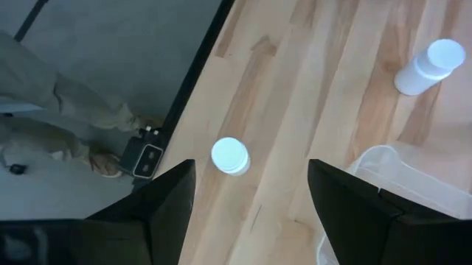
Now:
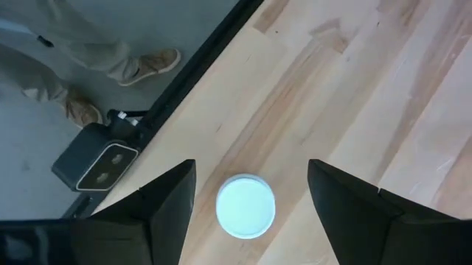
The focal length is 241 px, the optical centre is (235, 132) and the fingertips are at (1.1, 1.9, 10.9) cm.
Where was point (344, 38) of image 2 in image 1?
[273, 45]
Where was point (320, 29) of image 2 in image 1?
[257, 44]
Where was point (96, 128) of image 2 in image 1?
[136, 139]
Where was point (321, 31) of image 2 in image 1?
[258, 45]
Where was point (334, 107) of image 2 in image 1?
[277, 90]
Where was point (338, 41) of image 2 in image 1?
[270, 48]
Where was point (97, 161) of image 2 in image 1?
[141, 157]
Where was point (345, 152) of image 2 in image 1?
[290, 118]
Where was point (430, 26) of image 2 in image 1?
[326, 21]
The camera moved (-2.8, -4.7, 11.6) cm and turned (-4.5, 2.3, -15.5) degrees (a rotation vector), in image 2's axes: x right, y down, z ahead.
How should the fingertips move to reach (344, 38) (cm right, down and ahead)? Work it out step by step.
Same point in image 1: (273, 45)
Lens distortion: small
Without the rotation = (273, 45) rotated by (4.5, -2.3, 15.5) degrees = (289, 36)
Disparity in x = 289 − 344 = -55 px
Pixels from centre = 289 − 235 = 54 px
Depth = (focal length × move right − pixels from centre × move ahead) / disparity = (241 × (-2.8) − 54 × 11.6) / (-55) = (-674.8 − 626.4) / (-55) = -1301.2 / (-55) = 23.7 cm
Right of the camera ≈ 10.7 cm
Down from the camera ≈ -9.4 cm
From the fingertips = (right, down, depth) − fingertips = (10.7, -9.4, 23.7) − (1.1, 1.9, 10.9) = (9.6, -11.3, 12.8) cm
Would the fingertips close on that exact spot? no
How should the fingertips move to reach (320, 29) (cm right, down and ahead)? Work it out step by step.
Same point in image 1: (257, 44)
Lens distortion: small
Without the rotation = (257, 44) rotated by (4.5, -2.3, 15.5) degrees = (274, 31)
Disparity in x = 274 − 320 = -46 px
Pixels from centre = 274 − 235 = 39 px
Depth = (focal length × move right − pixels from centre × move ahead) / disparity = (241 × (-2.8) − 39 × 11.6) / (-46) = (-674.8 − 452.4) / (-46) = -1127.2 / (-46) = 24.5 cm
Right of the camera ≈ 8.8 cm
Down from the camera ≈ -10.7 cm
From the fingertips = (right, down, depth) − fingertips = (8.8, -10.7, 24.5) − (1.1, 1.9, 10.9) = (7.7, -12.6, 13.6) cm
Would the fingertips close on that exact spot? no
